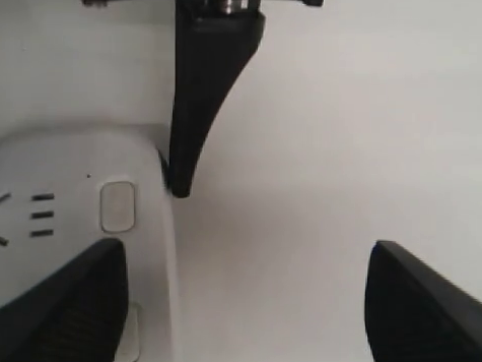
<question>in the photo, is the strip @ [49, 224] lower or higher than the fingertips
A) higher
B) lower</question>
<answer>A)</answer>
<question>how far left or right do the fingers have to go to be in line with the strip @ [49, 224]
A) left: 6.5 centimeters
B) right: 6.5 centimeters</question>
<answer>A)</answer>
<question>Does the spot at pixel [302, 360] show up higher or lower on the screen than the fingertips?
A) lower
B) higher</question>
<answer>A)</answer>
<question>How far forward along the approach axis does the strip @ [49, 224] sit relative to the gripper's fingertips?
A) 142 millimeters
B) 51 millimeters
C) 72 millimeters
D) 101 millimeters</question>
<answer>B)</answer>
